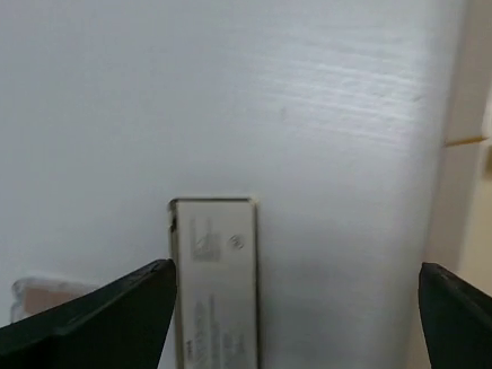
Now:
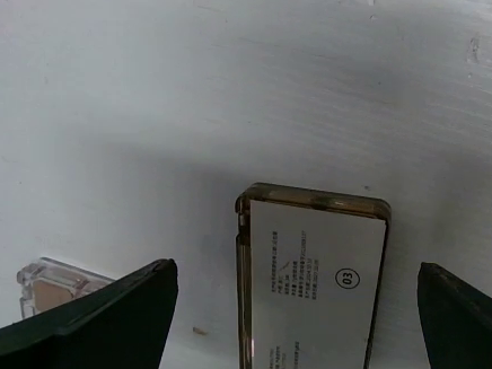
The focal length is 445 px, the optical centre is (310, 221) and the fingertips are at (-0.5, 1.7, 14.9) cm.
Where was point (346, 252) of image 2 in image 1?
[234, 224]
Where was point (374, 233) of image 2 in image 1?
[247, 210]
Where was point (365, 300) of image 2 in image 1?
[248, 255]
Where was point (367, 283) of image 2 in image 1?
[248, 243]
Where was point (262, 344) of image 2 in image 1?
[189, 304]
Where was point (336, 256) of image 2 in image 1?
[228, 228]
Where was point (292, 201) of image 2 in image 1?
[202, 198]
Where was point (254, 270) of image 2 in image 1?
[181, 248]
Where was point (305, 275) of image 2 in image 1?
[212, 245]
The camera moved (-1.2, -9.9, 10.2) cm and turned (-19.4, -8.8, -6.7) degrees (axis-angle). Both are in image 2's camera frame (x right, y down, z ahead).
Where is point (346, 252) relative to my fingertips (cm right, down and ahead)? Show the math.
In image 1: (234, 224)
Lens distortion: small
With the camera's turn undone = (234, 224) rotated by (19.4, 8.8, 6.7) degrees = (310, 63)
Shift in y = 63 - 252 = -189 px
Pixels from centre = 63 - 221 = -158 px
Depth = (focal length * move down - pixels from centre * move ahead) / shift = (445 * (-9.9) - (-158) * 10.2) / (-189) = (-4405.5 - (-1611.6)) / (-189) = -2793.9 / (-189) = 14.8 cm
Right of the camera = (x - centre x) * depth / focal length = (346 - 310) * 14.8 / 445 = 1.2 cm
Down from the camera = (y - centre y) * depth / focal length = (252 - 221) * 14.8 / 445 = 1.0 cm
Offset = (right, down, depth) - fingertips = (1.2, 1.0, 14.8) - (-0.5, 1.7, 14.9) = (1.7, -0.7, -0.1) cm
If I closed now, would that point be between the fingertips? yes
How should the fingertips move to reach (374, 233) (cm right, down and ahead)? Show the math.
In image 1: (247, 210)
Lens distortion: small
With the camera's turn undone = (247, 210) rotated by (19.4, 8.8, 6.7) degrees = (325, 49)
Shift in y = 49 - 233 = -184 px
Pixels from centre = 49 - 221 = -172 px
Depth = (focal length * move down - pixels from centre * move ahead) / shift = (445 * (-9.9) - (-172) * 10.2) / (-184) = (-4405.5 - (-1754.4)) / (-184) = -2651.1 / (-184) = 14.4 cm
Right of the camera = (x - centre x) * depth / focal length = (374 - 310) * 14.4 / 445 = 2.1 cm
Down from the camera = (y - centre y) * depth / focal length = (233 - 221) * 14.4 / 445 = 0.4 cm
Offset = (right, down, depth) - fingertips = (2.1, 0.4, 14.4) - (-0.5, 1.7, 14.9) = (2.6, -1.3, -0.5) cm
If I closed now, would that point be between the fingertips? maybe
